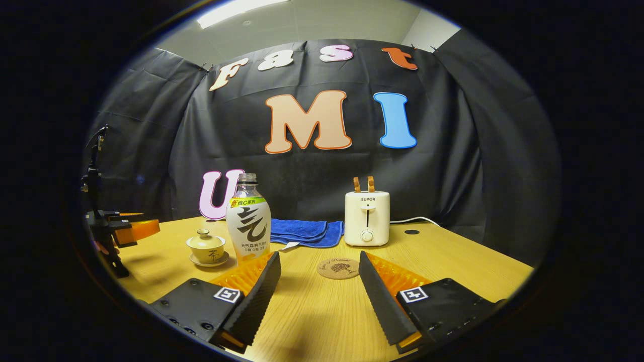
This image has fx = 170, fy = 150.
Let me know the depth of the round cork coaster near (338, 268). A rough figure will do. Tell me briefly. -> Close to 284 mm.
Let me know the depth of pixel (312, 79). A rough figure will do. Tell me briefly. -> Close to 652 mm.
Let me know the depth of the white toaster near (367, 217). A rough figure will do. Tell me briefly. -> Close to 393 mm.
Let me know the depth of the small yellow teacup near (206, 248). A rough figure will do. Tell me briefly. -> Close to 217 mm.
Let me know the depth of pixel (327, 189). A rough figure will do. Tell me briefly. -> Close to 663 mm.
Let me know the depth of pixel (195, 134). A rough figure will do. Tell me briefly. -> Close to 743 mm.
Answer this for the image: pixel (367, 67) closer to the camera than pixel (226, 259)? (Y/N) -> N
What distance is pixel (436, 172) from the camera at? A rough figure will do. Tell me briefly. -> The depth is 551 mm.
